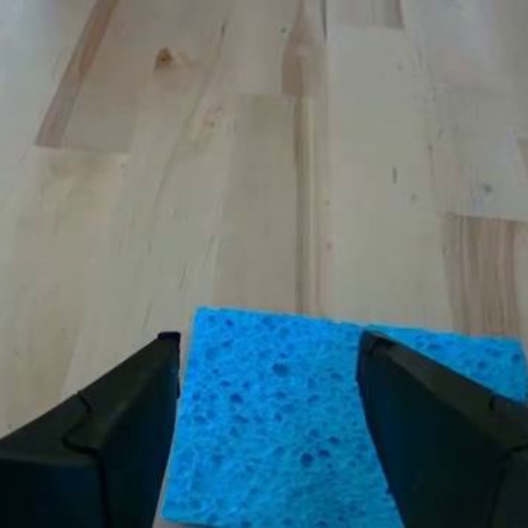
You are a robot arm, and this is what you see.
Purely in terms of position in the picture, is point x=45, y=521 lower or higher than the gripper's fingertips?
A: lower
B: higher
A
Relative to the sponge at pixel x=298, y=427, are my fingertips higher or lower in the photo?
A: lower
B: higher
B
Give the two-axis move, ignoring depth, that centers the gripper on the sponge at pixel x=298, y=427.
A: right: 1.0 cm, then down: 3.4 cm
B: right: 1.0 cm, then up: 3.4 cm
A
